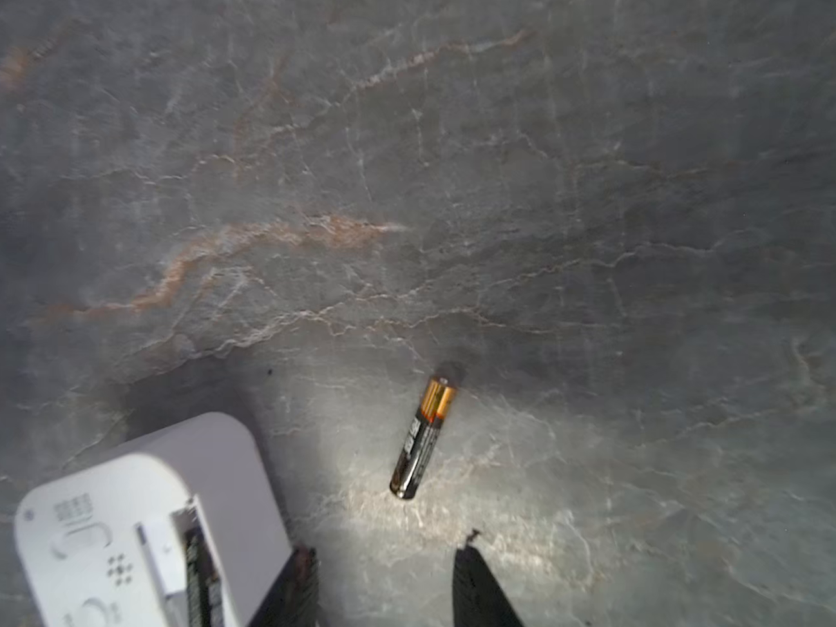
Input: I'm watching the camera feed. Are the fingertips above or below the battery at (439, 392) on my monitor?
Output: Below
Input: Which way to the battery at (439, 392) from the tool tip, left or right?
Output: Right
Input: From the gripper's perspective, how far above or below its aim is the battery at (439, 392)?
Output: Up: 0.3 centimeters
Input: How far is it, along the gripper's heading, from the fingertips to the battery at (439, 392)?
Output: Approx. 6.3 centimeters
